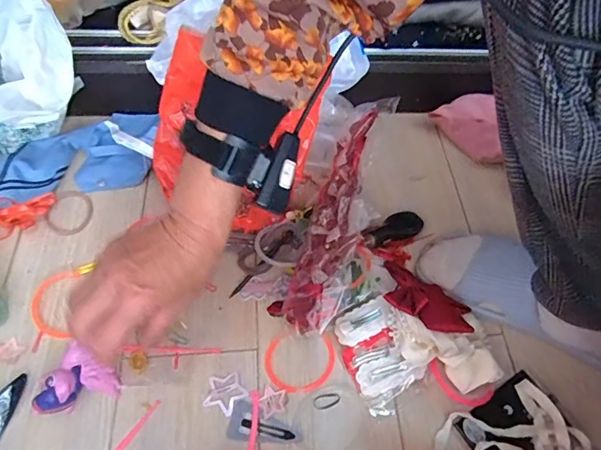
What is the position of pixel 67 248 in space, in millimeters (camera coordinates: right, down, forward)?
(-256, 25, 541)

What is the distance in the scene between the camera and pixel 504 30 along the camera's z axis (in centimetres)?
26.0

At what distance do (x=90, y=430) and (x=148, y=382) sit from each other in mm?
60

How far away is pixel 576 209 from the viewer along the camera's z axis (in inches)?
11.98

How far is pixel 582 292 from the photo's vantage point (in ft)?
1.295

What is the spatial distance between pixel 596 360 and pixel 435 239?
7.94 inches

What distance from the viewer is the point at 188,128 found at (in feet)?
1.247

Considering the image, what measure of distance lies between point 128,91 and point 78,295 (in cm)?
33.9

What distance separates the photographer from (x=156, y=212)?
1.878 feet

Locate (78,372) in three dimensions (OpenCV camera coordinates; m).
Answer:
(-0.201, 0.133, 0.446)

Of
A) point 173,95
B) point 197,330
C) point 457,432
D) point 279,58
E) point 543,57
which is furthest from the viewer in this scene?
point 173,95

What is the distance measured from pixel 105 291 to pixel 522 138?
0.312m

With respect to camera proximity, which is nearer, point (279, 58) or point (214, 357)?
point (279, 58)

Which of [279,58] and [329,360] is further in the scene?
[329,360]

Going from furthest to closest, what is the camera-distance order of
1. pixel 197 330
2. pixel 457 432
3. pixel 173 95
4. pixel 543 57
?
1. pixel 173 95
2. pixel 197 330
3. pixel 457 432
4. pixel 543 57

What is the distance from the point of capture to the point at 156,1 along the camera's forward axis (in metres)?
0.618

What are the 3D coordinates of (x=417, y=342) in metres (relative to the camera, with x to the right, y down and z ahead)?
(0.110, 0.110, 0.445)

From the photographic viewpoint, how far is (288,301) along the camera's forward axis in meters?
0.469

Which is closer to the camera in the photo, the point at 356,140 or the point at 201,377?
the point at 201,377

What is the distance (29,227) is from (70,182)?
0.075m

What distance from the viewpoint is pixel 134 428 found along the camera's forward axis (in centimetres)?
44.0

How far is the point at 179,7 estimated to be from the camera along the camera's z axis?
0.533 meters

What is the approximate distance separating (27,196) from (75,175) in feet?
0.189
